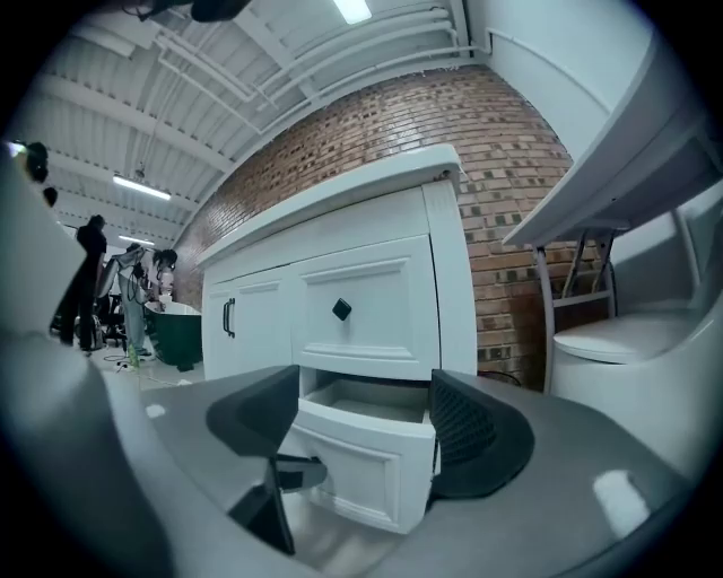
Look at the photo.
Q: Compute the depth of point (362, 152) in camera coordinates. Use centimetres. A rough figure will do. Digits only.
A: 89
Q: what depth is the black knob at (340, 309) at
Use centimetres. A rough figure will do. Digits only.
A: 28
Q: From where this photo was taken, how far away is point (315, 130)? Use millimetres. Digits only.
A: 1130
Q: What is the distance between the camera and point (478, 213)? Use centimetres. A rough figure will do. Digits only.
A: 61
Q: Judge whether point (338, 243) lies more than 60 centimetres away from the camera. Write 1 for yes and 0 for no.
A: 0
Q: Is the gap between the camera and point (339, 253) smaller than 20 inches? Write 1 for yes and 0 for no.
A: 1
